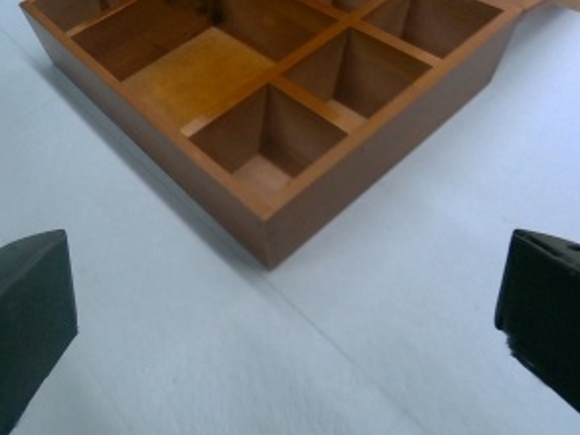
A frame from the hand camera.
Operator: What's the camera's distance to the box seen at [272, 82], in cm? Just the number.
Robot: 22.5
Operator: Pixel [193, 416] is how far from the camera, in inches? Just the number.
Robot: 7.3
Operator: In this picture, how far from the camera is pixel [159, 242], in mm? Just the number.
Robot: 233
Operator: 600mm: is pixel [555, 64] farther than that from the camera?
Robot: No
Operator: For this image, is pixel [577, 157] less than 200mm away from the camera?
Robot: No
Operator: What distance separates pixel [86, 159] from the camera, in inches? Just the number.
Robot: 10.6
